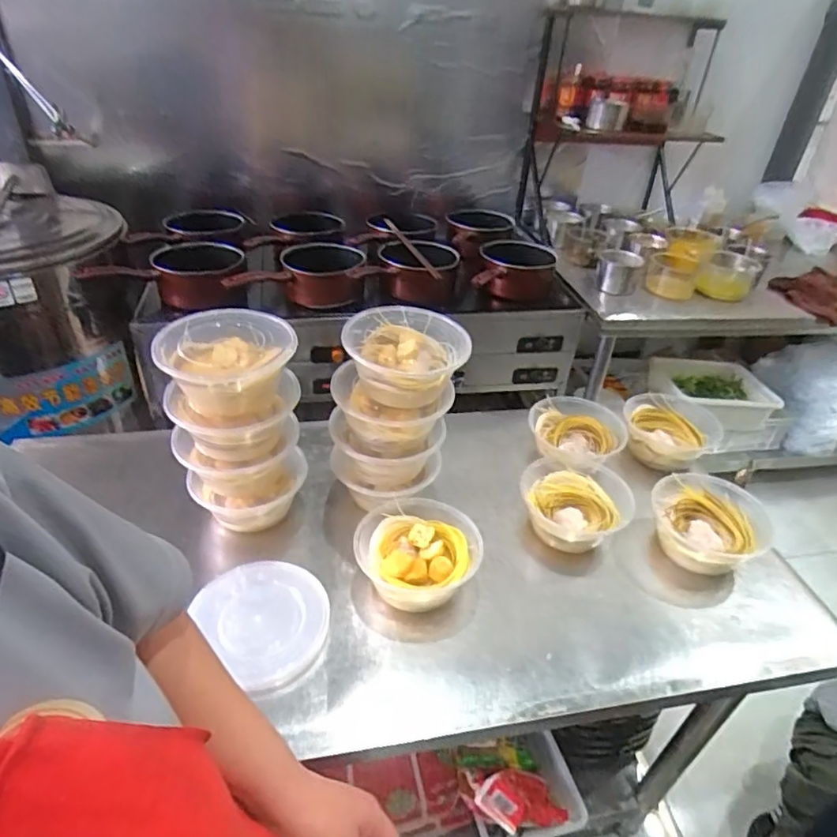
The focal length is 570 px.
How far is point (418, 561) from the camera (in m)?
0.749
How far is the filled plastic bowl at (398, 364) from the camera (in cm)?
78.4
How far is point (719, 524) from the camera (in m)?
0.851
